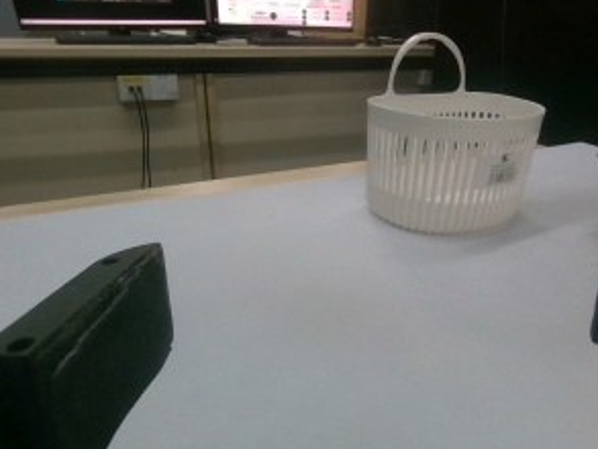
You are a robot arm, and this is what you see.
Input: Given 50 centimeters, is point <31, 60> nearer the camera than that? Write 1 for yes and 0 for no.
Output: 0
Input: Can you tell if point <156, 174> is closer to the camera than point <237, 196>? Write 1 for yes and 0 for no.
Output: 0
Input: Straight-line distance, point <519, 233> to point <186, 445>? Tell me briefly.
Output: It's about 31.7 centimeters.
